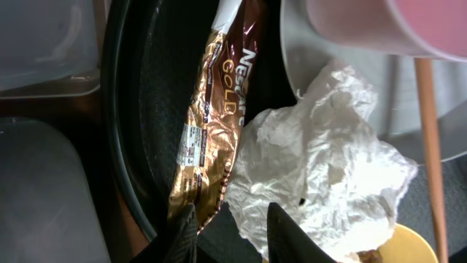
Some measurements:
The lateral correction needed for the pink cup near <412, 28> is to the right.
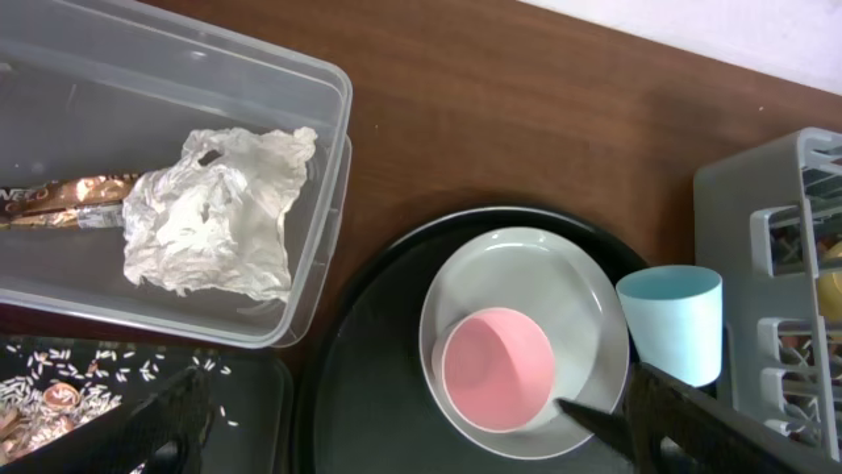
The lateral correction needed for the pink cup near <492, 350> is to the right.
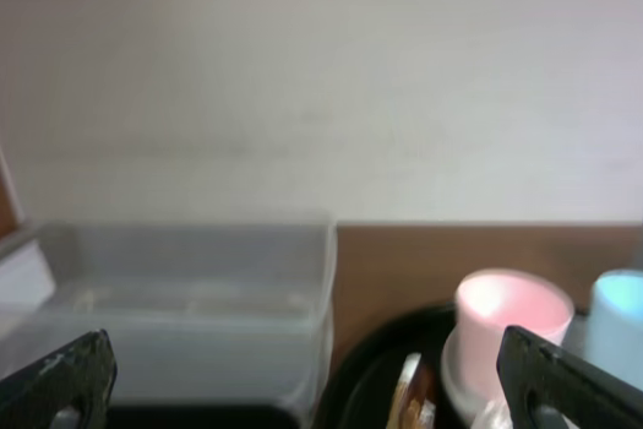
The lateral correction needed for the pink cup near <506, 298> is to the right.
